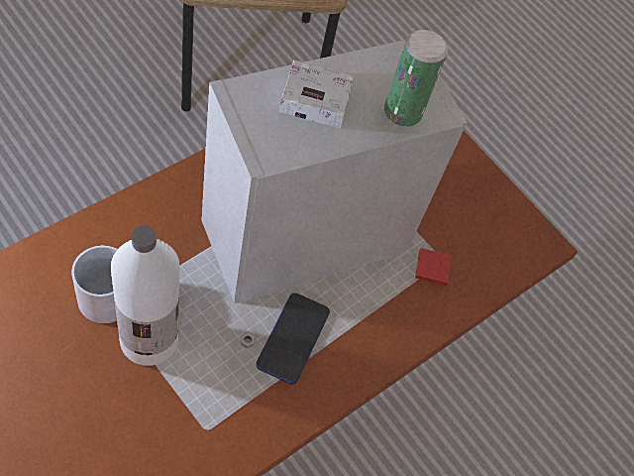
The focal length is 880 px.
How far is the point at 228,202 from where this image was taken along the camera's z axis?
1.242 meters

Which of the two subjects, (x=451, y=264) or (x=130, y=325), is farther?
(x=451, y=264)

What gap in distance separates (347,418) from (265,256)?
39.48 inches

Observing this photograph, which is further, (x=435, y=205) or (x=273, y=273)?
(x=435, y=205)

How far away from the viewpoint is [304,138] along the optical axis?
3.718ft

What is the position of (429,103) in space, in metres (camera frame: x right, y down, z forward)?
(0.153, -0.183, 1.193)

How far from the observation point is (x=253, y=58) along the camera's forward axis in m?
2.732

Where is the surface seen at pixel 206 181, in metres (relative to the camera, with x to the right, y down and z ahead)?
(-0.169, -0.086, 1.340)

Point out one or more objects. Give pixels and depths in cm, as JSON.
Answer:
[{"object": "box", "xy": [316, 94], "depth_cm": 113.6}, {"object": "can", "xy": [415, 77], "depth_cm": 108.0}, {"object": "phone", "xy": [292, 338], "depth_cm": 136.4}, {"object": "tile", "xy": [433, 267], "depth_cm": 146.4}]

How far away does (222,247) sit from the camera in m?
1.360

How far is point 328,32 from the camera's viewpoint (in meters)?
2.343

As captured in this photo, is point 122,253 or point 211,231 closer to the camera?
point 122,253

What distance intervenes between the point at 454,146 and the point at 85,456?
67.9cm

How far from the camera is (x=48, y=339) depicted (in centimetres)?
131.6

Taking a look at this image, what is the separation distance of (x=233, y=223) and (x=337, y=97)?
0.243m

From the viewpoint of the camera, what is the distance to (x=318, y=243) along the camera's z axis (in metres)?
1.318

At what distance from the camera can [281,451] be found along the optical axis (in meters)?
1.281

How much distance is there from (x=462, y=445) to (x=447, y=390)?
0.147 meters
